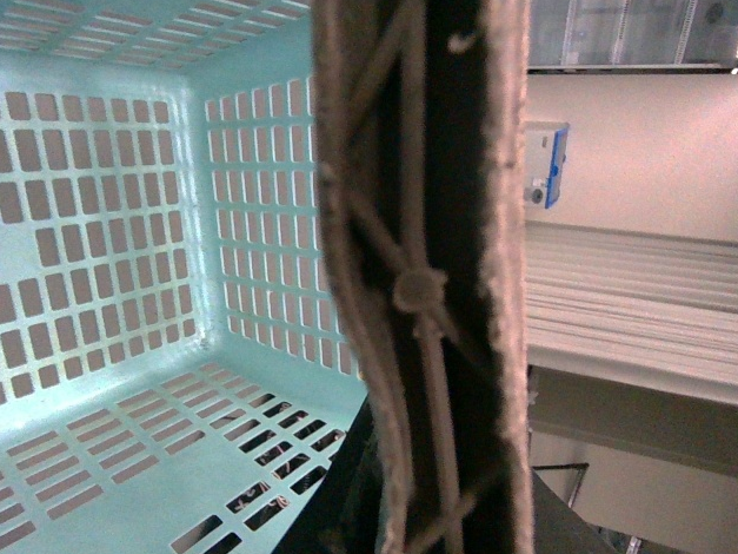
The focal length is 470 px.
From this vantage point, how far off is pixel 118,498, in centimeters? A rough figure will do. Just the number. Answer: 24
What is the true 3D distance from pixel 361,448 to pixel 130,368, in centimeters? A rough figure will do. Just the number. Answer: 30
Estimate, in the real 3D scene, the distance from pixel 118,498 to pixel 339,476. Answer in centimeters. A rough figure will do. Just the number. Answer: 23
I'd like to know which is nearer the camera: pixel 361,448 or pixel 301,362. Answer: pixel 361,448
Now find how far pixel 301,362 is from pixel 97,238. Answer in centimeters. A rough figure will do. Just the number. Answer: 15
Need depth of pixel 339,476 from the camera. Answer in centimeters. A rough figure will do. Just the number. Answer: 8
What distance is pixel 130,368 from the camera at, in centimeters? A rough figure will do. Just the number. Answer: 33
